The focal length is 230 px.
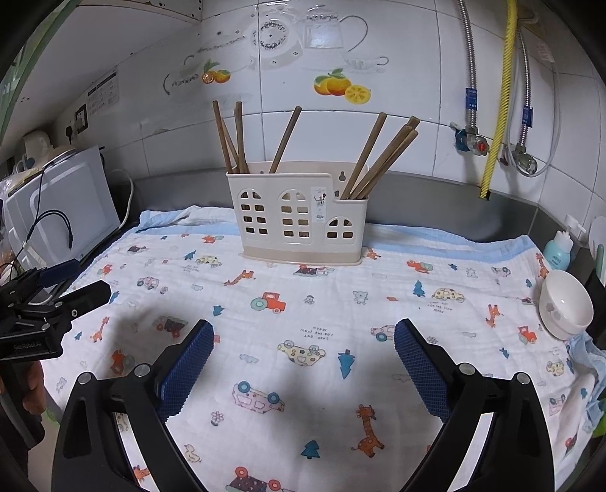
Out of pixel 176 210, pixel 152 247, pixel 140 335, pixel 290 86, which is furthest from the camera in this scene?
pixel 176 210

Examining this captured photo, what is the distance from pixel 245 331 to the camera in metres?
0.259

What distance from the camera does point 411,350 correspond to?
0.091 metres

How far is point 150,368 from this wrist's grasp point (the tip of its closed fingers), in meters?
0.086

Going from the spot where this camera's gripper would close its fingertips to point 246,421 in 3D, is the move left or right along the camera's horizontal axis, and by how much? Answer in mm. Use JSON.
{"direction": "left", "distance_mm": 53}

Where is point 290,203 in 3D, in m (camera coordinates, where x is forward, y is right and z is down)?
(0.301, -0.016, -0.071)

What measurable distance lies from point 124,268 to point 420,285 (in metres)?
0.523

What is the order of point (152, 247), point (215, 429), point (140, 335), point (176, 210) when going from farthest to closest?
point (176, 210) > point (152, 247) > point (140, 335) > point (215, 429)

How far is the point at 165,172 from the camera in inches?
18.65

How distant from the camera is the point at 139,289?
12.30 inches

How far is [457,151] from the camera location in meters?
0.340

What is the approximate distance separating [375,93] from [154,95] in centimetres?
47.5

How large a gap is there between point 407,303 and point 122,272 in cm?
48.7

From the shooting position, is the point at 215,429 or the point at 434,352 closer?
the point at 434,352

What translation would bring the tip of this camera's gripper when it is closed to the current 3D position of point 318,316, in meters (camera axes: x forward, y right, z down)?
(0.145, 0.018, 0.034)

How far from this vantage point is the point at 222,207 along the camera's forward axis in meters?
0.458

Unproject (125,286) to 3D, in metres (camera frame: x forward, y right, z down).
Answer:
(0.317, -0.307, 0.050)

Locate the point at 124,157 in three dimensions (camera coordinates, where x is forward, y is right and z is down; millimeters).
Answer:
(458, -489, -275)

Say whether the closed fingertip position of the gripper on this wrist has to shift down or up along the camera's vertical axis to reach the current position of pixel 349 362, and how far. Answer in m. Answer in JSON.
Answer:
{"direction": "down", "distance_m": 0.073}

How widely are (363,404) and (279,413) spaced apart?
79mm

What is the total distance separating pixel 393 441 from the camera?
14.7 centimetres

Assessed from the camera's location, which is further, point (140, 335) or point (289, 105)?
point (289, 105)

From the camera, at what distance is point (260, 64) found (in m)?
0.313

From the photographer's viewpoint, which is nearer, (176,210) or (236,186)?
(236,186)

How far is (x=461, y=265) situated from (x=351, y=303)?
0.224 metres

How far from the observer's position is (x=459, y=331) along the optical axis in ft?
0.770

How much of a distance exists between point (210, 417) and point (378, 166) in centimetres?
31.7
